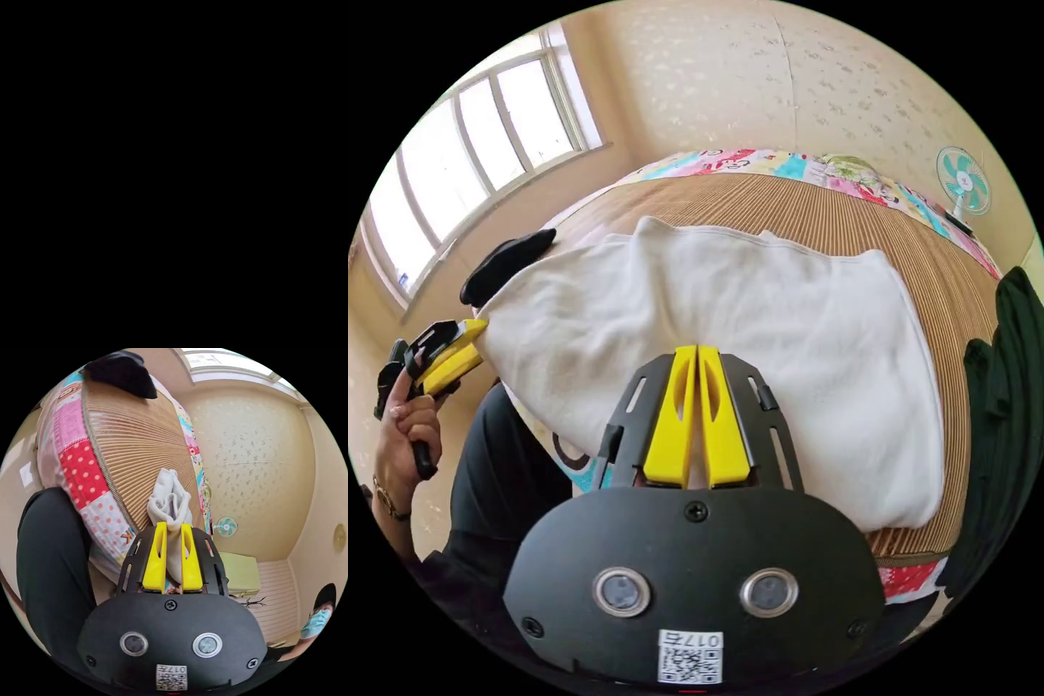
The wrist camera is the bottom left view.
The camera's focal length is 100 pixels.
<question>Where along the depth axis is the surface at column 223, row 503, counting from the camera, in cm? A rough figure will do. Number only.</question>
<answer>155</answer>
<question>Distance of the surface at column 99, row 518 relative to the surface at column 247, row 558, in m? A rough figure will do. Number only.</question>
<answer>2.63</answer>
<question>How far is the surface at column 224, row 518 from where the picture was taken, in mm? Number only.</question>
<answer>1548</answer>
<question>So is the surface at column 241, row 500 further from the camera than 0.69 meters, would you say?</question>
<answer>yes</answer>
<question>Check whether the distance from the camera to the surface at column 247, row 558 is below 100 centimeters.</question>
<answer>no</answer>
